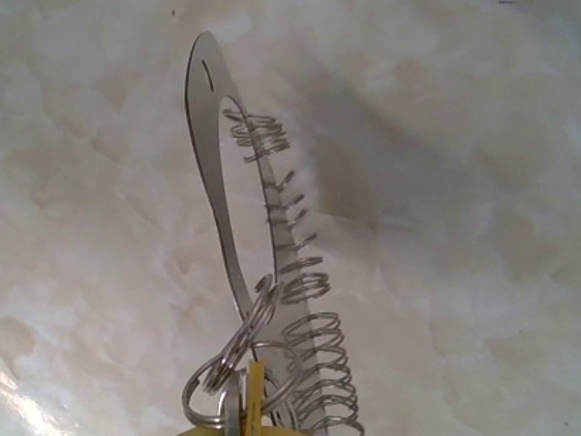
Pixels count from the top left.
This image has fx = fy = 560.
Query: how far is it the point at (429, 277) to the point at (489, 254)
A. 17 millimeters B. 30 millimeters C. 6 millimeters D. 10 millimeters
Result: B.
Query: Where along the depth axis is the point at (429, 277), counting from the camera?
A. 416 millimeters B. 278 millimeters C. 624 millimeters D. 186 millimeters
Result: B.
Query: How far does the point at (154, 307) lie from the point of view of this shot?
A. 144 millimeters B. 286 millimeters
Result: B.
Query: depth of the point at (10, 404)
A. 287 millimeters B. 571 millimeters
Result: A.
Query: Can you measure the point at (578, 104) to the point at (227, 93)?
A. 96 millimeters B. 169 millimeters
Result: B.
Query: Distance of the point at (578, 104) from the lens?
A. 184 millimeters B. 278 millimeters
Result: B.
Query: Estimate the distance between the camera and the point at (237, 61).
A. 107 millimeters B. 290 millimeters C. 476 millimeters D. 176 millimeters
Result: B.
